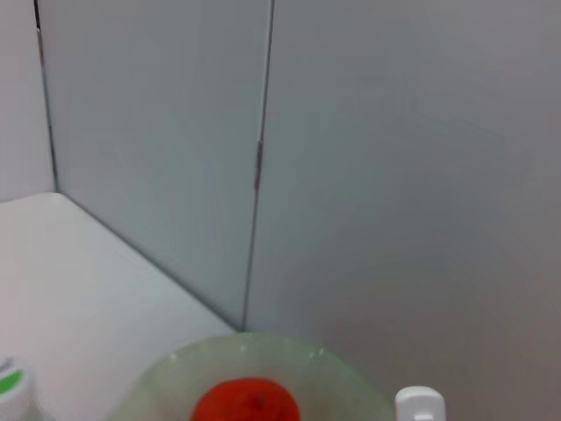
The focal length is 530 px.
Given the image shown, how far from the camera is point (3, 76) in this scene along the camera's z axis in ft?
2.248

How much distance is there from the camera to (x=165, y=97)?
21.30 inches

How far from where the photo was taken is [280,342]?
0.467 m

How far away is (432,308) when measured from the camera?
38.0 centimetres

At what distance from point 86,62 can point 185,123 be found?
0.636 ft

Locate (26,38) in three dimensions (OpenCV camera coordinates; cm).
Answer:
(-33.2, -22.2, 68.5)

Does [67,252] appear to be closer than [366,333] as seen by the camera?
No

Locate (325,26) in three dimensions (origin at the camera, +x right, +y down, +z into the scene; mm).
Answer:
(28, -132, 380)

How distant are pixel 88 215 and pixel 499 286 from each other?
571 mm

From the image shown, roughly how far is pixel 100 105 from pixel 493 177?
48.1 cm

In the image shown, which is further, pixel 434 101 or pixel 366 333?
pixel 366 333

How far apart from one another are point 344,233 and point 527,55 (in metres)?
0.184

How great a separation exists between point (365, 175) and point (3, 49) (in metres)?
0.531

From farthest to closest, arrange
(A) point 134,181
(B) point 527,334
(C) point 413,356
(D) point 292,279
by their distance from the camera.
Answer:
(A) point 134,181 > (D) point 292,279 > (C) point 413,356 > (B) point 527,334

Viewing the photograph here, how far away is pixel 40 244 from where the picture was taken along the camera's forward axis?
0.668m

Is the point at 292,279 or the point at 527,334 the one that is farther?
the point at 292,279

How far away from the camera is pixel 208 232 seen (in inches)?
21.83

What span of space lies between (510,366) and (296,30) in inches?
10.94

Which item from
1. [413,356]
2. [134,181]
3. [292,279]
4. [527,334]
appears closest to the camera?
[527,334]

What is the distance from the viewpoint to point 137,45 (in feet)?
1.803

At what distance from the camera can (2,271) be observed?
0.612 metres

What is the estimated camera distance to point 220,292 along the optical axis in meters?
0.569

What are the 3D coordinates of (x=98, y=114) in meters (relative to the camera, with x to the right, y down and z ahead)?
(-0.228, -0.118, 0.649)
